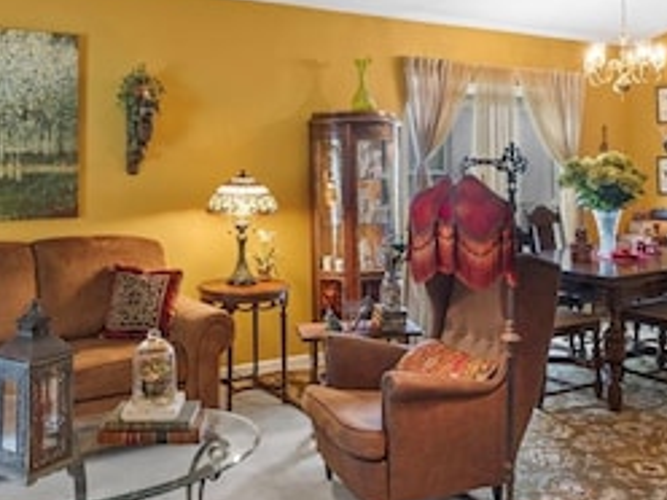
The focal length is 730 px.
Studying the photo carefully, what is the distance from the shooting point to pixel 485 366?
3.00 meters

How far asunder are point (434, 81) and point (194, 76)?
2.00m

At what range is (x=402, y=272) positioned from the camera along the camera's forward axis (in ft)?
18.3

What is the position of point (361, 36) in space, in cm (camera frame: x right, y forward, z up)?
(20, 537, 164)

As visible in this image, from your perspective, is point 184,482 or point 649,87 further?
point 649,87

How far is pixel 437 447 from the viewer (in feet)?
9.59

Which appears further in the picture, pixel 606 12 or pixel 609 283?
pixel 606 12

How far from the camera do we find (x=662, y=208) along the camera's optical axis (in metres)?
6.96

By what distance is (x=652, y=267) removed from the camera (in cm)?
428

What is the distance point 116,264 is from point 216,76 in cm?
148

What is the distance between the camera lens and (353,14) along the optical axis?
17.4 ft

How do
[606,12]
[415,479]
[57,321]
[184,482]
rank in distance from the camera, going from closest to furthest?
[184,482] → [415,479] → [57,321] → [606,12]

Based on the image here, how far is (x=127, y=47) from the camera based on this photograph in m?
4.39

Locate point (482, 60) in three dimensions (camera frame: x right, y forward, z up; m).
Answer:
(1.26, 6.12, 1.64)

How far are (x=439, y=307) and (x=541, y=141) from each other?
3.69 m

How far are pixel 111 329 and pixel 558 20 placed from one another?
14.8ft

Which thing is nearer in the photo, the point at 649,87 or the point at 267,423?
the point at 267,423

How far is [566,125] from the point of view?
6657 mm

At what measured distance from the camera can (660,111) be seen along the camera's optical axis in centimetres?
696

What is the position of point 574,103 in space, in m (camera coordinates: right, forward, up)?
(2.19, 6.67, 1.38)

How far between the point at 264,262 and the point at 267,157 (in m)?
0.76

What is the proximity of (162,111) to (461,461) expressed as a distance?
2824 mm

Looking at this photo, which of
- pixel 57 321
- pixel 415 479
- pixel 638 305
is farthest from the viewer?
pixel 638 305
